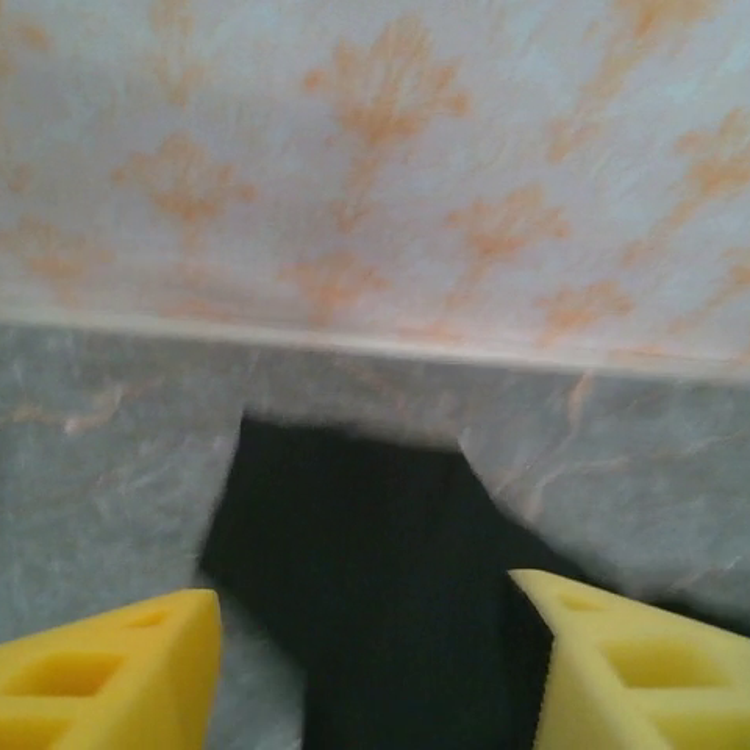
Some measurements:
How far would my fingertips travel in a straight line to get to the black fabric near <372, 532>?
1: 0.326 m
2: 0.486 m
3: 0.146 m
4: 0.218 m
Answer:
4
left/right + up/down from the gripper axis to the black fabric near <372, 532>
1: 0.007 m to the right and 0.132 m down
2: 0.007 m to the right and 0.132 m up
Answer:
1
